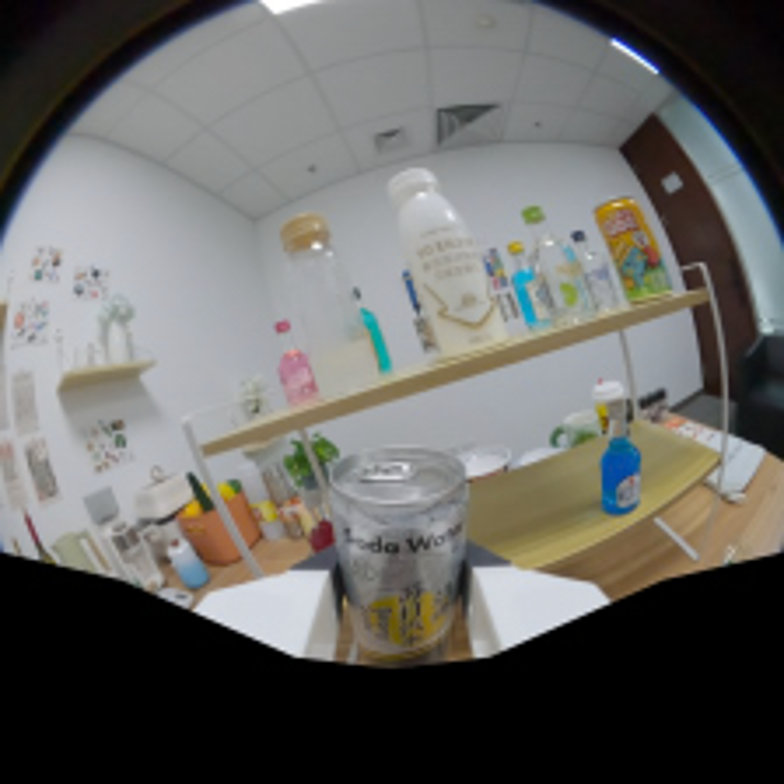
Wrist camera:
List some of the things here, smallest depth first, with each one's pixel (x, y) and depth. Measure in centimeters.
1. clear bottle with green cap: [568, 288], 18.0 cm
2. white plastic bottle: [446, 260], 18.2 cm
3. blue bottle: [621, 463], 18.9 cm
4. glass bottle with cork: [341, 348], 20.6 cm
5. teal bottle: [383, 355], 31.4 cm
6. pink bottle: [299, 379], 32.0 cm
7. blue bottle: [187, 565], 48.7 cm
8. orange basket: [208, 533], 57.8 cm

